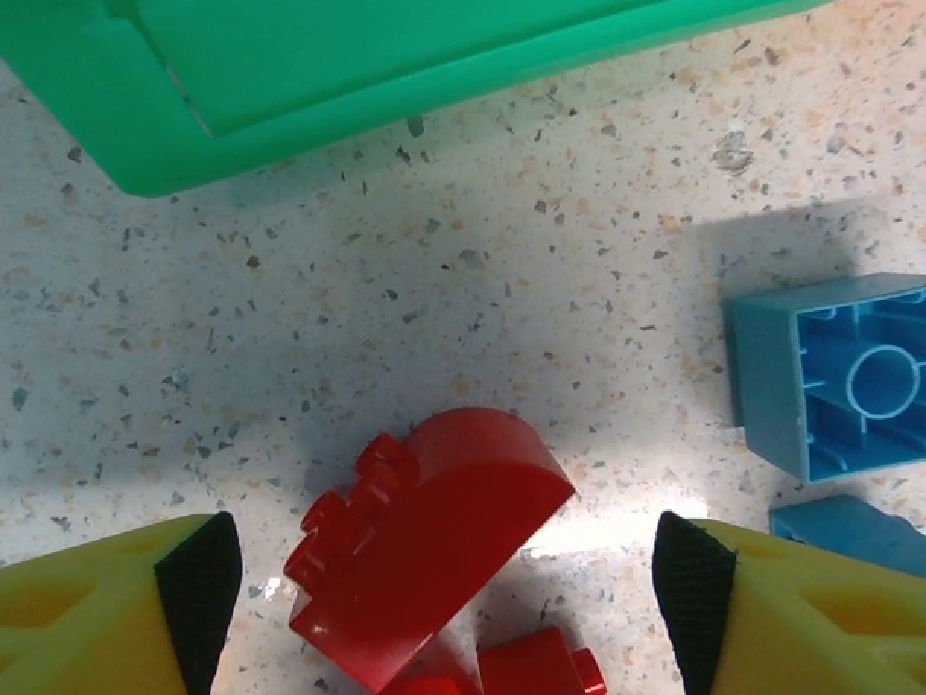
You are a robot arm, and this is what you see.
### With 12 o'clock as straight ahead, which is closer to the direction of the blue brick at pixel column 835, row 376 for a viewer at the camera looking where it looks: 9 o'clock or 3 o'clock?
3 o'clock

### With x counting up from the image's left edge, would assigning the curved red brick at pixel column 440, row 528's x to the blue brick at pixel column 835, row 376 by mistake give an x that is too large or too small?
too small

